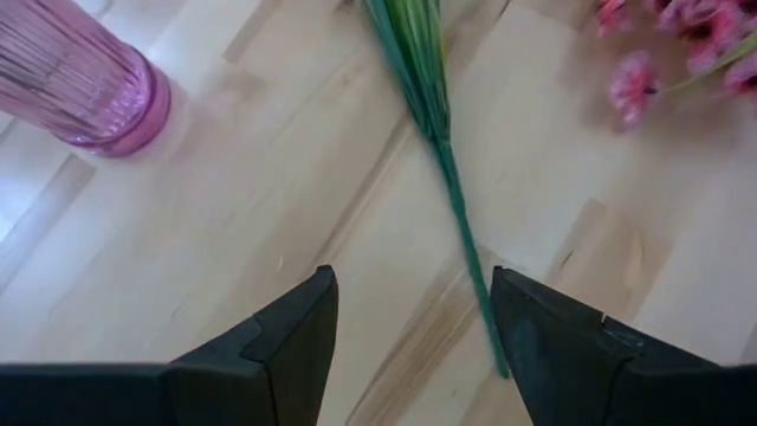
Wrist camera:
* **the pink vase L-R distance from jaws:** left 15.0 centimeters
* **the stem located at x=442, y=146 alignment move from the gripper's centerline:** right 2.0 centimeters, then up 2.3 centimeters
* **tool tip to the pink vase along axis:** 9.0 centimeters
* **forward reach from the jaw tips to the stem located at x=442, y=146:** 9.7 centimeters
